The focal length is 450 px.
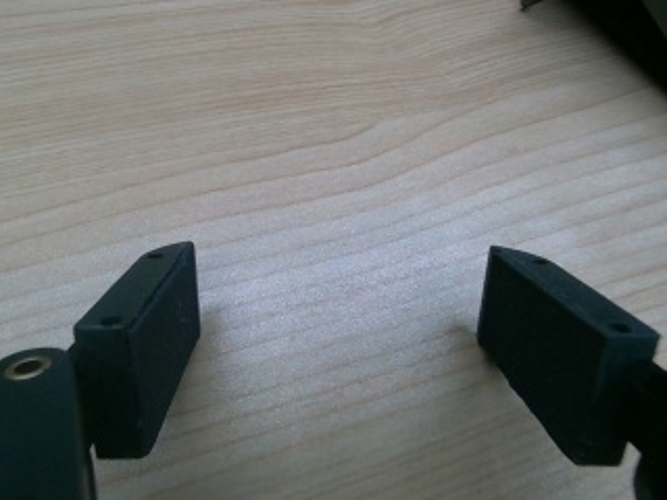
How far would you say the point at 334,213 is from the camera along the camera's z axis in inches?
4.97

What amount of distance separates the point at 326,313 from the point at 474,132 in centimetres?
7.6

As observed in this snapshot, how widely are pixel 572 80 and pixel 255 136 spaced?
10.8 centimetres

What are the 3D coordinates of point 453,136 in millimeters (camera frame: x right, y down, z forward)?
(37, -35, 143)

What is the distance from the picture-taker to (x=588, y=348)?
6.9cm

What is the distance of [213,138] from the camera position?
136mm

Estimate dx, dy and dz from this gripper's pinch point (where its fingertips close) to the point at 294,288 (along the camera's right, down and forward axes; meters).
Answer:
(-0.010, 0.002, 0.000)

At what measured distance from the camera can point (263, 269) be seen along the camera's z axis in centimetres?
11.6

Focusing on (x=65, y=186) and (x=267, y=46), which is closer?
(x=65, y=186)

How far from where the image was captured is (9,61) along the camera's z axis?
146mm

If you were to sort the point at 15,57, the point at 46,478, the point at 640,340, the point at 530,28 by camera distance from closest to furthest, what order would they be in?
1. the point at 46,478
2. the point at 640,340
3. the point at 15,57
4. the point at 530,28

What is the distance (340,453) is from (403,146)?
0.290 ft

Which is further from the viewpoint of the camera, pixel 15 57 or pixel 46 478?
pixel 15 57

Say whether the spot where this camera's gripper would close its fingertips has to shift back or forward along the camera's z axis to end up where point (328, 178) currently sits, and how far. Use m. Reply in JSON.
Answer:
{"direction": "forward", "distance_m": 0.018}

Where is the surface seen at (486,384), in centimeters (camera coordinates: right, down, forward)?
(3.5, 3.1, 10.7)

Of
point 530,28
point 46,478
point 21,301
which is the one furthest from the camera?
point 530,28

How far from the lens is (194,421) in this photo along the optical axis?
0.318ft

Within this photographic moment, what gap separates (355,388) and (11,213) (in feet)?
0.34

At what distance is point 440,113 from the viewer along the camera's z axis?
14.7 centimetres

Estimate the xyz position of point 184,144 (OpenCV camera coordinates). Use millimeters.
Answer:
(-45, -32, 134)

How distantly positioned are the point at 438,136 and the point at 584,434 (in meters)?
0.10

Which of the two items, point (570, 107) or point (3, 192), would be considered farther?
point (570, 107)

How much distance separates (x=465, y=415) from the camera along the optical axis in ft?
0.34

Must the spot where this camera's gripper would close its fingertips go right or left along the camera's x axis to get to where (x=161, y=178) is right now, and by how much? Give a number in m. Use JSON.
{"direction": "left", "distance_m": 0.050}

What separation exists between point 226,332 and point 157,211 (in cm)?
4.1

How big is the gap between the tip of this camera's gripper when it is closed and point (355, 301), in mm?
7

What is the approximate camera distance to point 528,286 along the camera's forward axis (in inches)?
3.22
